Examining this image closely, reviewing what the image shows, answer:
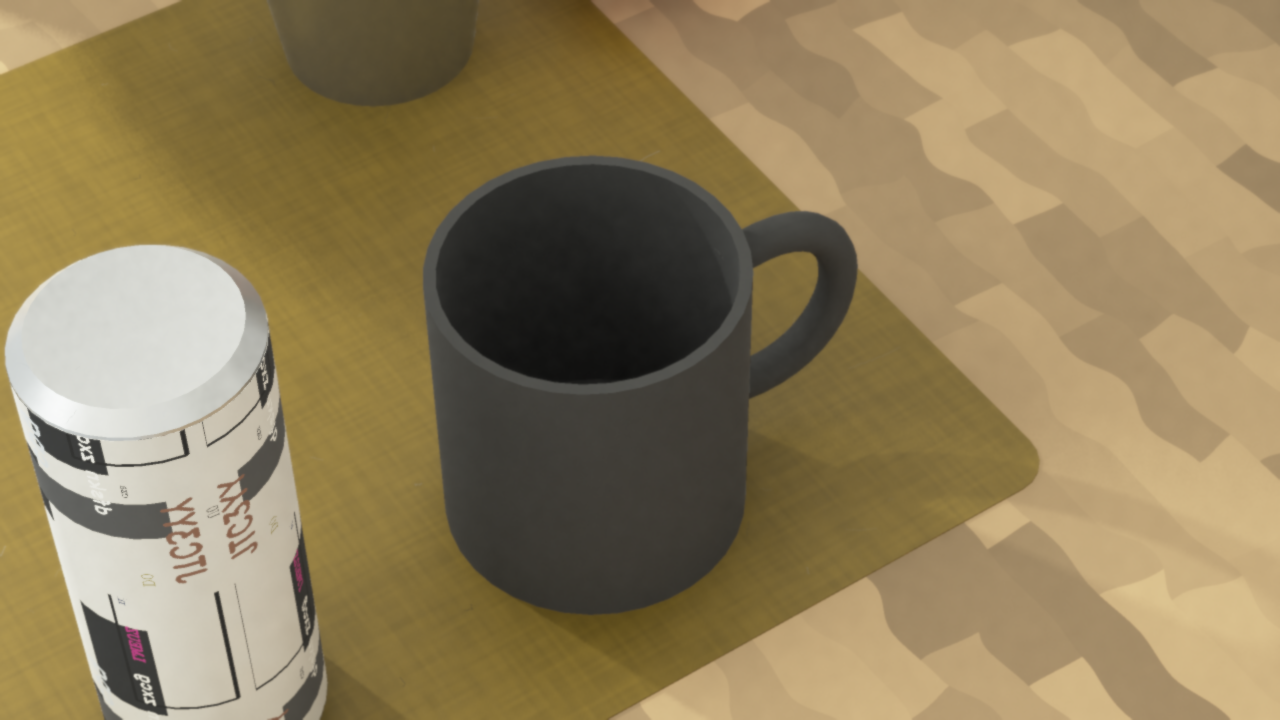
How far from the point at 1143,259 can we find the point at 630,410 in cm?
19.9

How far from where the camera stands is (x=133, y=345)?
1.742ft

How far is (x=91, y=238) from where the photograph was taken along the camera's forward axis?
0.74 metres

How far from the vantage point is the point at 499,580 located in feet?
2.15

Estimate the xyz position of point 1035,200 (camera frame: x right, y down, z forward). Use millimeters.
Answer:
(111, -45, 747)

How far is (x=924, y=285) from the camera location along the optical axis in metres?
0.72

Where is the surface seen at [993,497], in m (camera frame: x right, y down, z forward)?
(0.090, 0.035, 0.675)

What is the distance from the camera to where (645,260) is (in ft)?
2.17

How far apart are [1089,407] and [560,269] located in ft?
0.48

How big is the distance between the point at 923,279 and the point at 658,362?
0.09 m

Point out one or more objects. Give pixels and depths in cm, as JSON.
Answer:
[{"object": "can", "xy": [170, 486], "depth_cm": 53.3}]

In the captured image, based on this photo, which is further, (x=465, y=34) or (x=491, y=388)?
(x=465, y=34)

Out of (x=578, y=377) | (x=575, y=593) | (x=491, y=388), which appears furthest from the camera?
(x=578, y=377)

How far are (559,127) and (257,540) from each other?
240 mm

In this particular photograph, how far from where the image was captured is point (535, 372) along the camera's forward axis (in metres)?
0.69

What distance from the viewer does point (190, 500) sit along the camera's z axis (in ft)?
1.77

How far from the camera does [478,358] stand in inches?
23.52

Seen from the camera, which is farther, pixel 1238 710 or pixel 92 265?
pixel 1238 710
